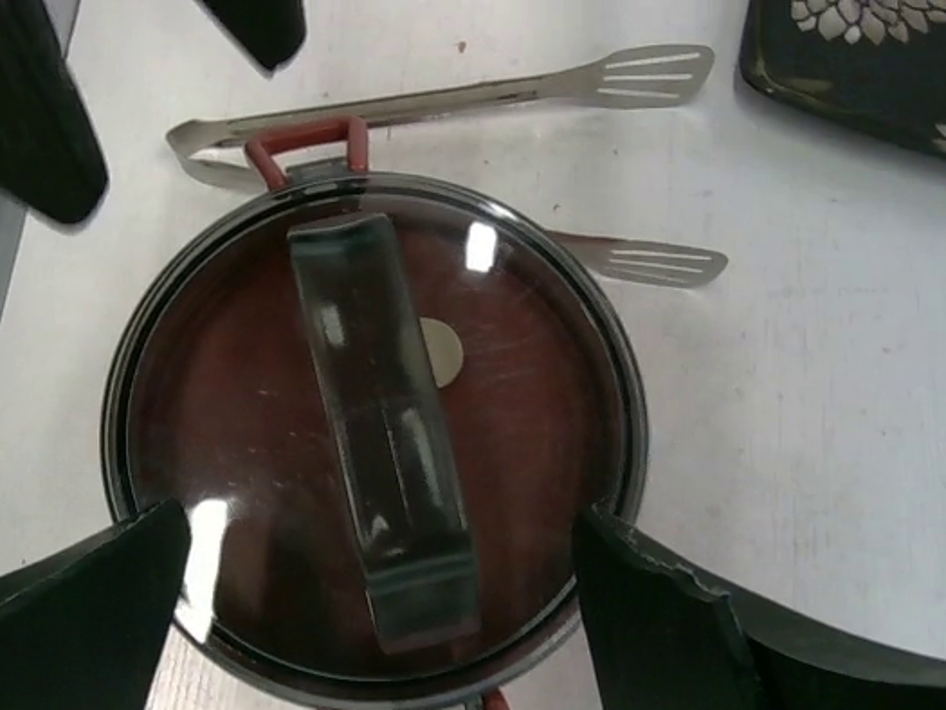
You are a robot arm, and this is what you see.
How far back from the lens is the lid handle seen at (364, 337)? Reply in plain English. 15.1 centimetres or so.
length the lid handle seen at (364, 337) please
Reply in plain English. I'd say 9.8 centimetres.
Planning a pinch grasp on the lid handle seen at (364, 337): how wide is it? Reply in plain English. I'd estimate 2.4 centimetres.
